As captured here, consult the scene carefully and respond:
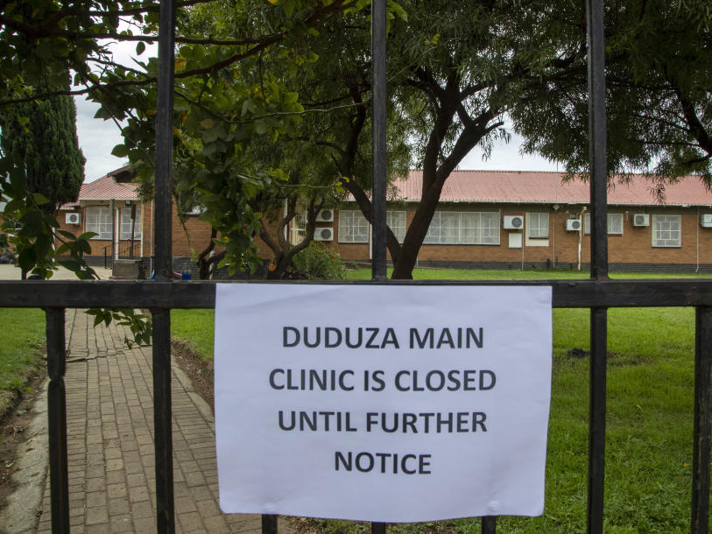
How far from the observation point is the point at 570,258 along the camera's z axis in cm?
2771

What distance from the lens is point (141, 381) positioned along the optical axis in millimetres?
6528

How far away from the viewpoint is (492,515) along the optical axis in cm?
123

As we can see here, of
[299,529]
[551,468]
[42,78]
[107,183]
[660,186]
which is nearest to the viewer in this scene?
[42,78]

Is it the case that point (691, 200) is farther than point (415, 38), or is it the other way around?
point (691, 200)

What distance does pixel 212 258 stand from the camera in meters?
12.5

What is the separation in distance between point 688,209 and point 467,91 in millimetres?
26699

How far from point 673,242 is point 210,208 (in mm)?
30381

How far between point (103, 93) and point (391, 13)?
1221 millimetres

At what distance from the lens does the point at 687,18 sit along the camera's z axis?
4.05m

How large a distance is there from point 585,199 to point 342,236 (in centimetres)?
1241

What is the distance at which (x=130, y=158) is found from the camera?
93.6 inches

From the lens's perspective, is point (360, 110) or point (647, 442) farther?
point (360, 110)

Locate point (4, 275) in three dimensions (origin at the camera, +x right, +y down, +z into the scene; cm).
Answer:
(-1091, 26, 1742)

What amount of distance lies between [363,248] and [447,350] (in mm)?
25930

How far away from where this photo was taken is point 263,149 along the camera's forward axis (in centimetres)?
760

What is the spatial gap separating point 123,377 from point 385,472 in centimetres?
624

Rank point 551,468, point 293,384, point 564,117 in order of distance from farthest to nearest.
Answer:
point 564,117 → point 551,468 → point 293,384

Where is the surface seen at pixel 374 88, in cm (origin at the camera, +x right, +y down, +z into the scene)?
(4, -38, 116)

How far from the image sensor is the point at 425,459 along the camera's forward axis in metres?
1.23

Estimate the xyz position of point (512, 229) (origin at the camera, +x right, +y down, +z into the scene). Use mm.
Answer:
(7966, -1892, 27392)

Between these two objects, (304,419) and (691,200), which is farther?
(691,200)

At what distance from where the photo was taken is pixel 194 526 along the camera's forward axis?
120 inches
